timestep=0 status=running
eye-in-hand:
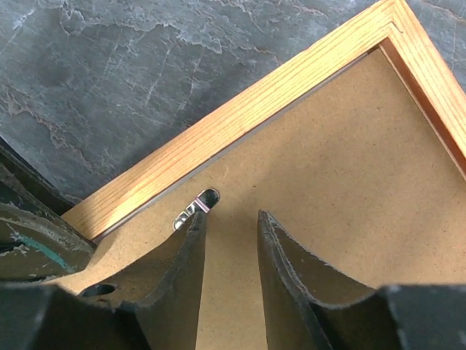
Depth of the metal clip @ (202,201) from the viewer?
About 15.6 cm.
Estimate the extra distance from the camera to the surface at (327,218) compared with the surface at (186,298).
About 6.8 cm.
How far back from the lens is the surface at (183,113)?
About 16.2 cm.
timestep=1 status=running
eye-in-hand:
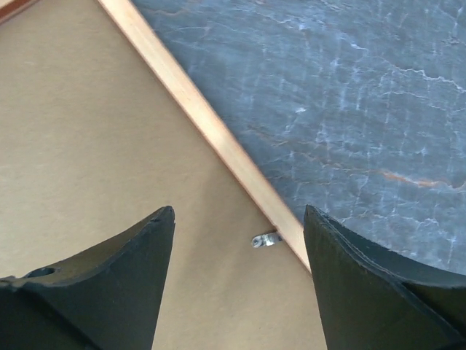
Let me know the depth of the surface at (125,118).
About 20.0 cm.
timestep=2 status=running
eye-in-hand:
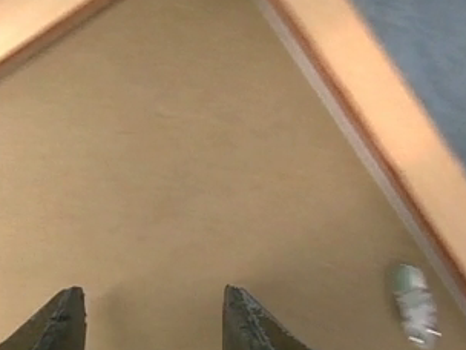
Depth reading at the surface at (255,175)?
About 17.6 cm.
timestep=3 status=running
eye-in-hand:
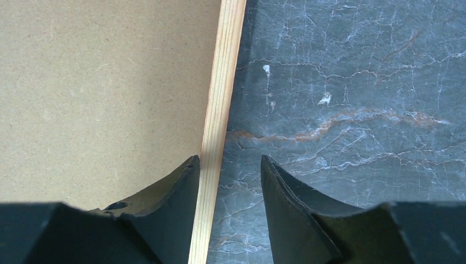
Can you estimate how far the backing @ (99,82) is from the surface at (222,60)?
About 8.2 cm.
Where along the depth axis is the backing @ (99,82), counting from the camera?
About 15.4 cm.
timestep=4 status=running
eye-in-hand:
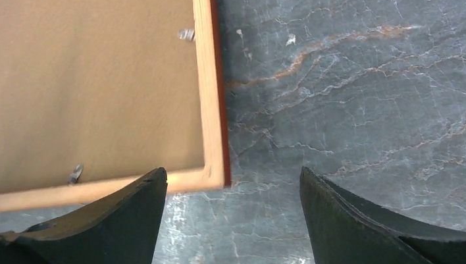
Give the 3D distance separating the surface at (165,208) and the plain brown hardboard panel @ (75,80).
About 15.3 cm.
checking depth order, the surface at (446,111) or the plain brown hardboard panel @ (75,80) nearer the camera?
The surface at (446,111).
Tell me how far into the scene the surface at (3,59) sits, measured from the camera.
About 30.5 cm.
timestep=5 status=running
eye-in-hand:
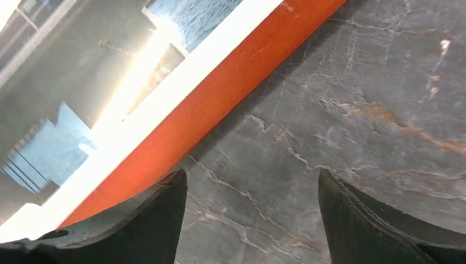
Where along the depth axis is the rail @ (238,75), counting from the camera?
About 15.9 cm.
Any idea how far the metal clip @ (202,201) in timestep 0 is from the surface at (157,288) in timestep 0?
About 8.2 cm.
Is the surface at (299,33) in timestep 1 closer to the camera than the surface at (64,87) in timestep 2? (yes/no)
No.
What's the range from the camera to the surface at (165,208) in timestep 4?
About 27.0 cm.
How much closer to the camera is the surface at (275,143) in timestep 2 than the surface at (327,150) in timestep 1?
5.1 cm.
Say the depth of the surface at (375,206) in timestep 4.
About 9.0 cm.
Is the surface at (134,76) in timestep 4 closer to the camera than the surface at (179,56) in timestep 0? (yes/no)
No.
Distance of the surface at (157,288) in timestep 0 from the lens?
About 7.4 cm.
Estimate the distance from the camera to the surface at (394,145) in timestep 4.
About 22.6 cm.
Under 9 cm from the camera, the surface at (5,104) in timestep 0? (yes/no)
No.
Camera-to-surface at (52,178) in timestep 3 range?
About 16.2 cm.
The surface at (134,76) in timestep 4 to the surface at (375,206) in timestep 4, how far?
About 23.7 cm.
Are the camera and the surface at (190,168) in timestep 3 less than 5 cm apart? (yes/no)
No.
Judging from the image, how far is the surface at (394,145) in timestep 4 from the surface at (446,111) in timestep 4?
About 4.5 cm.
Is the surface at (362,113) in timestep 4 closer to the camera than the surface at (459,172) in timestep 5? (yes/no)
No.
